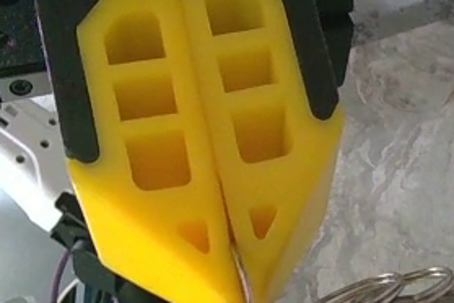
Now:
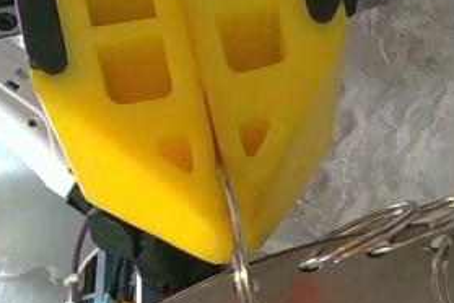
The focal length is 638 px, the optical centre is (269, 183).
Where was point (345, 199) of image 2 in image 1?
[322, 235]
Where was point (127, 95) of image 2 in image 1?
[151, 182]
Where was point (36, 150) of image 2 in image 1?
[22, 184]
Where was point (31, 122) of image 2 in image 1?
[19, 158]
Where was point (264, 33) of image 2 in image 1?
[272, 128]
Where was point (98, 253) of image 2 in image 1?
[77, 284]
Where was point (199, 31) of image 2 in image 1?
[215, 126]
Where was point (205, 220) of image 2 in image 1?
[221, 295]
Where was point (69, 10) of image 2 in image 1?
[101, 105]
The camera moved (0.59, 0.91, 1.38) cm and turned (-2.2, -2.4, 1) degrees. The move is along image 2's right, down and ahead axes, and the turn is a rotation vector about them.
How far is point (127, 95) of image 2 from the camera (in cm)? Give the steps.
Same point in image 1: (151, 182)
Lens distortion: small
Corrected for the turn = (151, 182) rotated by (2.2, 2.4, -1) degrees = (178, 159)
Disparity in y = 159 - 95 = 64 px
Pixels from centre = 159 - 183 = -24 px
Depth = (focal length · move down - pixels from centre · move ahead) / disparity = (638 · 0.91 - (-24) · 1.38) / 64 = (580.58 - (-33.12)) / 64 = 613.7 / 64 = 9.6 cm
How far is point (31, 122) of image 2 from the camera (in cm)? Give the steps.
Same point in image 1: (19, 158)
Lens distortion: small
Corrected for the turn = (19, 158) rotated by (2.2, 2.4, -1) degrees = (48, 138)
Disparity in x = 48 - 31 = 17 px
Pixels from centre = 48 - 269 = -221 px
Depth = (focal length · move right - pixels from centre · move ahead) / disparity = (638 · 0.59 - (-221) · 1.38) / 17 = (376.42 - (-304.98)) / 17 = 681.4 / 17 = 40.1 cm
